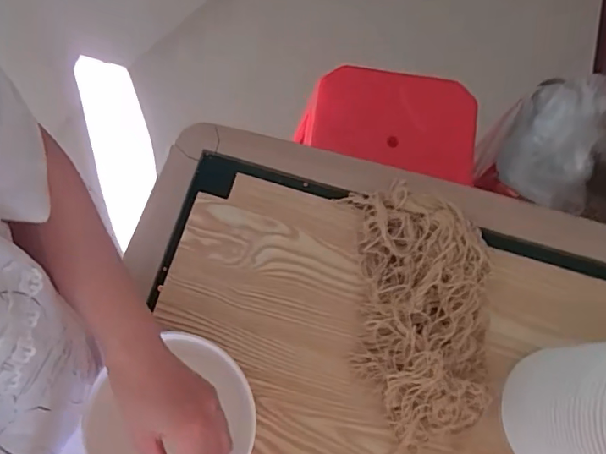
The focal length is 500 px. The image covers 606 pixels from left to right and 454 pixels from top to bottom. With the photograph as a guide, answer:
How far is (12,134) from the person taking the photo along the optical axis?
298 millimetres

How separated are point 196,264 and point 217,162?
0.148 m

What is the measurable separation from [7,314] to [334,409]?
0.418 meters

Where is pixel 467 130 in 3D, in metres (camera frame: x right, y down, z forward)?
(0.294, -0.175, 0.962)

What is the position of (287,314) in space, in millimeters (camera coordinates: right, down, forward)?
(-21, 111, 637)

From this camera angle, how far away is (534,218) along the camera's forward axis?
72.2 centimetres

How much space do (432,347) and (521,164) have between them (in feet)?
1.703

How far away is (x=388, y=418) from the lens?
591 mm

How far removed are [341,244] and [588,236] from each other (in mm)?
326

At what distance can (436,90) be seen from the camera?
959mm

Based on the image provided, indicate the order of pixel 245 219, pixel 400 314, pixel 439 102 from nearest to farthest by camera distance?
pixel 400 314 → pixel 245 219 → pixel 439 102

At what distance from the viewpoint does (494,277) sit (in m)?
0.653

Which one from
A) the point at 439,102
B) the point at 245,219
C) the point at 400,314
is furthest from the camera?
the point at 439,102

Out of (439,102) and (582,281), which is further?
(439,102)

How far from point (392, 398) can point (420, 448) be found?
7.1cm

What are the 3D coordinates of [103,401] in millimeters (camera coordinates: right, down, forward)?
(-218, 191, 527)

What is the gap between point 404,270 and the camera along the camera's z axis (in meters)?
0.615

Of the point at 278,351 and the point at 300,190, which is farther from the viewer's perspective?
the point at 300,190

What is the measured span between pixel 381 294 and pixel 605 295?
27.7 cm

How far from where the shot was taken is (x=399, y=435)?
1.951 ft

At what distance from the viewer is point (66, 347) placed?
391 mm

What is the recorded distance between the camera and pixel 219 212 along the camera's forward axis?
0.662 metres

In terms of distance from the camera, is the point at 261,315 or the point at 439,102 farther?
the point at 439,102
